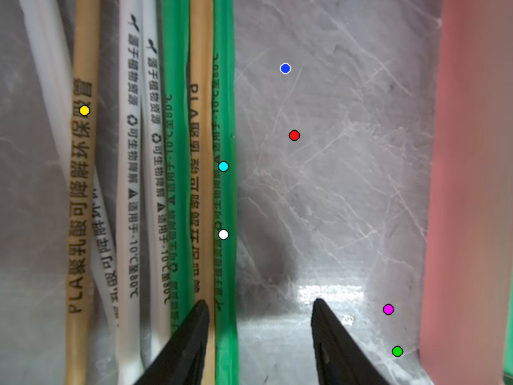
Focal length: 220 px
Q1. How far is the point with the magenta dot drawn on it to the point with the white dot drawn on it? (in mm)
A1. about 99 mm

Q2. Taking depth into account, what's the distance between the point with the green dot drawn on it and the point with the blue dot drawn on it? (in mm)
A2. about 156 mm

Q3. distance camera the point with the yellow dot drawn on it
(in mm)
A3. about 90 mm

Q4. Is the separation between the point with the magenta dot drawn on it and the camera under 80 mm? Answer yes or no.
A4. no

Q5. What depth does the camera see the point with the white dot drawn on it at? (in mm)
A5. about 104 mm

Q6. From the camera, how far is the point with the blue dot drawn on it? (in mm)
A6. about 103 mm

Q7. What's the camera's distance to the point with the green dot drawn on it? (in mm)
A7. about 120 mm

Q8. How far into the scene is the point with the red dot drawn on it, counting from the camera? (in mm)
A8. about 106 mm

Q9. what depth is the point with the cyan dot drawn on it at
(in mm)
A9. about 101 mm

